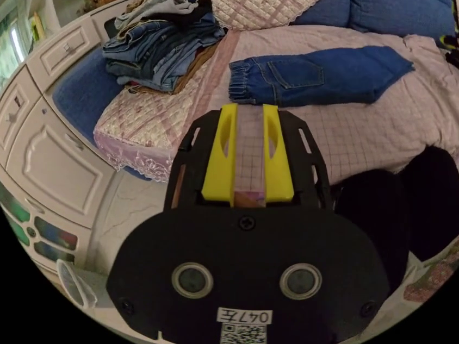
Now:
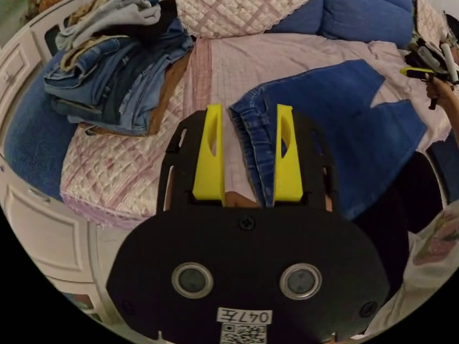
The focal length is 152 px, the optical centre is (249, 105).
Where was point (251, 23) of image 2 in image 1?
[276, 15]
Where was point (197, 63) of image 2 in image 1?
[223, 48]
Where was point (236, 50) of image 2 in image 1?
[260, 38]
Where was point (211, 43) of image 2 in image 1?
[240, 33]
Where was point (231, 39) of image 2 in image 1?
[259, 31]
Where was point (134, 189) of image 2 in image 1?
[147, 125]
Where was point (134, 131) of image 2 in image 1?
[162, 87]
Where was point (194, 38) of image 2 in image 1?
[227, 30]
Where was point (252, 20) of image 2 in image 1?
[276, 13]
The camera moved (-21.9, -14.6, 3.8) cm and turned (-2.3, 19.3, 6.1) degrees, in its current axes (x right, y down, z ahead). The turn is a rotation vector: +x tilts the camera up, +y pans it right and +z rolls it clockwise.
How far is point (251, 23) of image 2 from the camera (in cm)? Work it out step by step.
Match in image 1: (276, 15)
Lens distortion: too large to triangulate
Depth ≈ 89.8 cm
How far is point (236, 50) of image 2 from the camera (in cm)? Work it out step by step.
Match in image 1: (260, 38)
Lens distortion: small
Without the rotation = (260, 38) rotated by (2.3, -19.3, -6.1) degrees = (199, 30)
Parallax in x = 199 - 236 = -37 px
Pixels from centre = 199 - 249 = -50 px
Depth = (focal length * move right - pixels from centre * move ahead) / parallax = (152 * (-21.9) - (-50) * 3.8) / (-37) = (-3328.8 - (-190)) / (-37) = -3138.8 / (-37) = 84.8 cm
